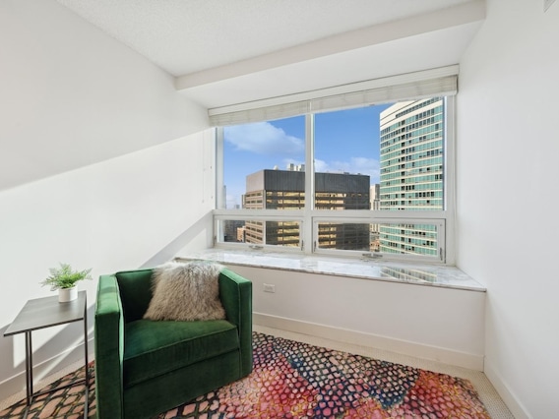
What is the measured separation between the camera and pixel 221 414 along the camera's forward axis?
1438mm

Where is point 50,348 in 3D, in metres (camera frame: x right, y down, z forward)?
(-1.64, 1.00, 1.73)

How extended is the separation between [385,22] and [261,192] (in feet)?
6.75

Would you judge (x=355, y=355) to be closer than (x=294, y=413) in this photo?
No

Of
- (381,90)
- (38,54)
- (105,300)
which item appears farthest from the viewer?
(381,90)

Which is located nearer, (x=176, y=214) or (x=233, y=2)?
(x=233, y=2)

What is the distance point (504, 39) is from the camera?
5.17 feet

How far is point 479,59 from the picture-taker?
192 cm

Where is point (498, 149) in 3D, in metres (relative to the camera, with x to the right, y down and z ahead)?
(1.36, -0.38, 1.66)

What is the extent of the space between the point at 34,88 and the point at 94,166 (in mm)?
611

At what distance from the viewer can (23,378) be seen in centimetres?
157

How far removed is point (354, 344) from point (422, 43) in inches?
99.0

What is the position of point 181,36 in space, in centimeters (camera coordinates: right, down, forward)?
(-84, -147, 212)

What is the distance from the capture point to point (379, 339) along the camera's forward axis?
2139 millimetres

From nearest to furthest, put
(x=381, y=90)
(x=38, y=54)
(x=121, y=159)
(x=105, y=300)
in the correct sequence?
(x=105, y=300) < (x=38, y=54) < (x=121, y=159) < (x=381, y=90)

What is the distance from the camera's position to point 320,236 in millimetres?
3022

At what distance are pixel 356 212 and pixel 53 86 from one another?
2856mm

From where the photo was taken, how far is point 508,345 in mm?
1572

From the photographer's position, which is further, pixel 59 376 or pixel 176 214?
pixel 176 214

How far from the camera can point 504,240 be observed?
5.22ft

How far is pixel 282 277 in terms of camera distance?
7.97ft

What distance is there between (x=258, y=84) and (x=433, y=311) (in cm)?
262

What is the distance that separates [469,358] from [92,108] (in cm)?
344
